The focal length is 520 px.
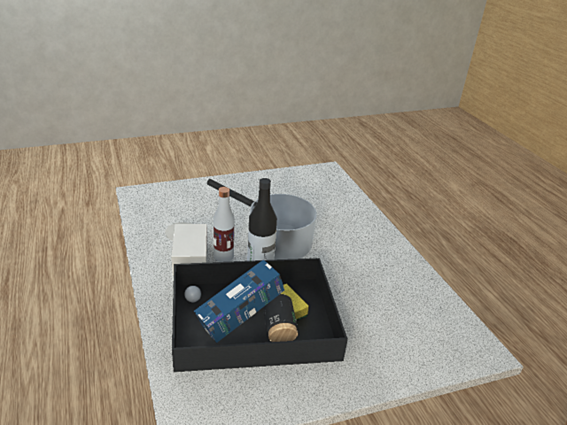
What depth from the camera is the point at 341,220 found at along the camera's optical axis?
5.770 ft

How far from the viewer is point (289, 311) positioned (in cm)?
124.9

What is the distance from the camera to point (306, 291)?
1444 mm

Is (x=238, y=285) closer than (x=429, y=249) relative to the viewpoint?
Yes

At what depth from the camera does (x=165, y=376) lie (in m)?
1.173

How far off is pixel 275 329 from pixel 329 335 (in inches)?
6.75

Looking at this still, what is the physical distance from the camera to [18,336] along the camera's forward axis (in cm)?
207.4

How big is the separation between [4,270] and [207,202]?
124.6cm

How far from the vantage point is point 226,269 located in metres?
1.422

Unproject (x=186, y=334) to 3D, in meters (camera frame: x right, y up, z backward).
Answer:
(-0.239, -0.301, -1.280)

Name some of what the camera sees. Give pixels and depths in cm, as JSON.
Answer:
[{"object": "ball", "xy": [192, 294], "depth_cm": 135.0}, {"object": "bottle", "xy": [262, 226], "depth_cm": 137.3}, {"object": "box", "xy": [239, 300], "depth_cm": 120.0}, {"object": "jar", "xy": [280, 319], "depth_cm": 122.4}]

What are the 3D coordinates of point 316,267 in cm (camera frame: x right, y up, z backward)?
(9.2, -15.5, -146.9)

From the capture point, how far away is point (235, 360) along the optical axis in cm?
119.5

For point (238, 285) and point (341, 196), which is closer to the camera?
point (238, 285)

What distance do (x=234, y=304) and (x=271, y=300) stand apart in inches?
4.33

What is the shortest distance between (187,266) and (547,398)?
150.5cm

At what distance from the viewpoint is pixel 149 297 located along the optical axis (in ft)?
4.540

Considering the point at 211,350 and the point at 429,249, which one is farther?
the point at 429,249
